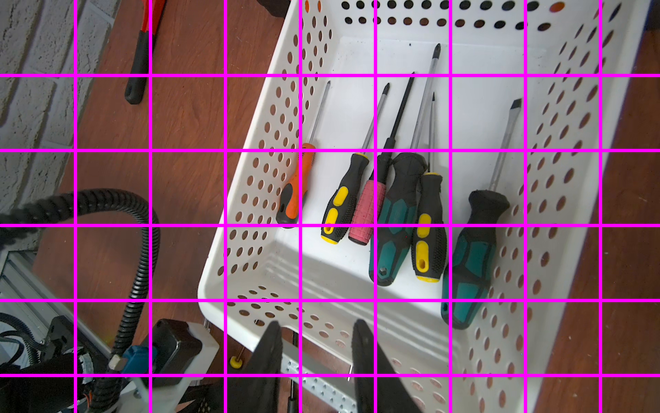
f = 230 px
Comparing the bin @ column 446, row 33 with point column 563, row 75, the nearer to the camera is point column 563, row 75.
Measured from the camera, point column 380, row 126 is 23.3cm away.
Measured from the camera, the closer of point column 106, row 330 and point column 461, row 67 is point column 461, row 67.
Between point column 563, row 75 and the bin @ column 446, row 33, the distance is 9.6cm.
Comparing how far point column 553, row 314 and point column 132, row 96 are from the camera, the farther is point column 132, row 96.
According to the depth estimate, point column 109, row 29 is 48.7cm from the camera.
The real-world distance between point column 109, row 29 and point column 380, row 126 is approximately 62.4cm.
